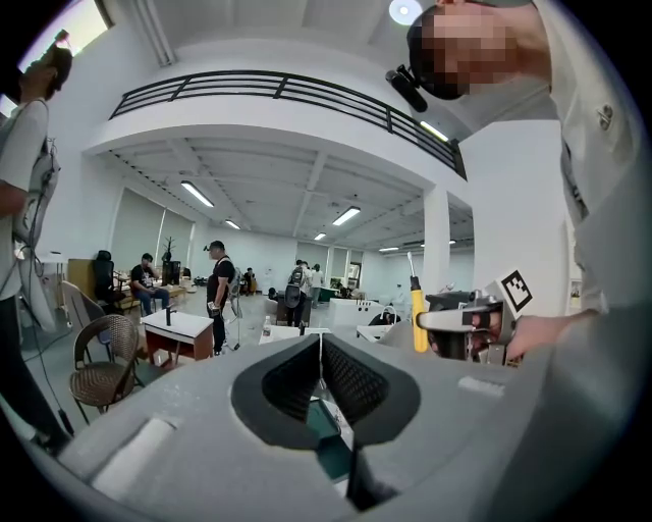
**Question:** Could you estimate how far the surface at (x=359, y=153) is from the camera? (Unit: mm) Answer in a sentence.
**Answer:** The distance from the camera to the surface at (x=359, y=153) is 1431 mm.

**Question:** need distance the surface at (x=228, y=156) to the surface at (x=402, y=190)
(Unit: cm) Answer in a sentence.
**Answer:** The distance from the surface at (x=228, y=156) to the surface at (x=402, y=190) is 294.2 cm.

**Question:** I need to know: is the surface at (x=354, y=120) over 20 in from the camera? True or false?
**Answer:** true

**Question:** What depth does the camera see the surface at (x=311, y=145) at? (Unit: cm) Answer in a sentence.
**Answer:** From where the picture was taken, the surface at (x=311, y=145) is about 139.3 cm away.

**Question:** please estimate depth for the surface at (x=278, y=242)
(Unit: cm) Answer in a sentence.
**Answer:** In this image, the depth of the surface at (x=278, y=242) is roughly 500.1 cm.

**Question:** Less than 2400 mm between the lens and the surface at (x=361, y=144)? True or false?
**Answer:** true

